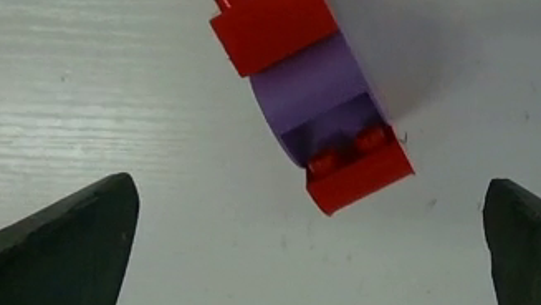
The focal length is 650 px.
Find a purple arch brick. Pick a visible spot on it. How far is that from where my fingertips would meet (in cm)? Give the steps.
Where the fingertips would meet: at (307, 190), depth ≈ 14.9 cm
Purple arch brick: at (315, 100), depth ≈ 18.6 cm
Forward = object depth − fingertip depth = 18.6 − 14.9 = 3.7 cm
Right of the fingertips ≈ 0.1 cm
Down from the fingertips ≈ -2.1 cm
Total distance = √(forward² + right² + down²) = √(3.7² + 0.1² + (-2.1)²) = 4.3 cm
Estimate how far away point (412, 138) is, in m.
0.255
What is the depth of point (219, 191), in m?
0.259
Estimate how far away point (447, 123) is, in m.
0.254
